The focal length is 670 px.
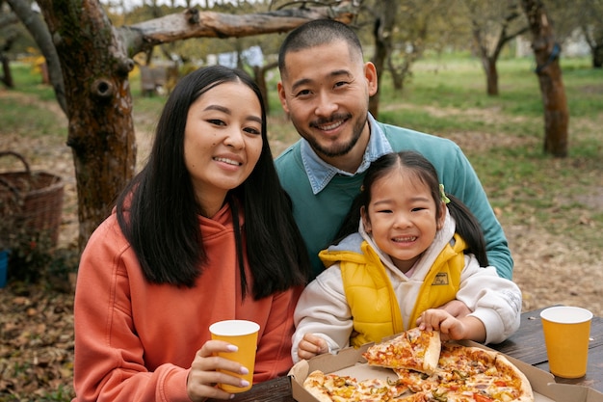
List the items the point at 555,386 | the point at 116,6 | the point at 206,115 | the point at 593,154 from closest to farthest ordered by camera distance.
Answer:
the point at 555,386 → the point at 206,115 → the point at 116,6 → the point at 593,154

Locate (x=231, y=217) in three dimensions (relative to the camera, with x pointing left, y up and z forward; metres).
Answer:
(0.27, -0.06, 2.56)

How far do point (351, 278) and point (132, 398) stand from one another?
92 centimetres

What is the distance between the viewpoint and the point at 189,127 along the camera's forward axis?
7.84 feet

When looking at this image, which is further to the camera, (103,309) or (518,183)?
(518,183)

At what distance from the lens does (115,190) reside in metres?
4.34

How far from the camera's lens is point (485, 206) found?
3.13 m

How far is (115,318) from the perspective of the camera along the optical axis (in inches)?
88.0

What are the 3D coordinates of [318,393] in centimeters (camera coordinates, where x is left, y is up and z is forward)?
(-5, -59, 203)

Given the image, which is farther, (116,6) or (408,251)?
(116,6)

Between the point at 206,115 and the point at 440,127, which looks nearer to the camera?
the point at 206,115

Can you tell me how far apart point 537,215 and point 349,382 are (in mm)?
6870

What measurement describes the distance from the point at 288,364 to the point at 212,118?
98 cm

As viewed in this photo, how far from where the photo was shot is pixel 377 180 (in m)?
2.69

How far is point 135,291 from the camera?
7.47 ft

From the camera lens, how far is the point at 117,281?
2.26m

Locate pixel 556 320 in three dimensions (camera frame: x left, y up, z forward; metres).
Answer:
(-0.84, -0.39, 2.19)

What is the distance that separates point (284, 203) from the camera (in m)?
2.73

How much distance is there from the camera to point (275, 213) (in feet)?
8.70

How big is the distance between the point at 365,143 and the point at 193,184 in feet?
3.36

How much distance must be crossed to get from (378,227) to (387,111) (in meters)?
16.3

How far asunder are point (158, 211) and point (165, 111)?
0.38 meters

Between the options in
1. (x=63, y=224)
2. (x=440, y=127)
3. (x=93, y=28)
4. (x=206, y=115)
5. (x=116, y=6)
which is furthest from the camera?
(x=440, y=127)
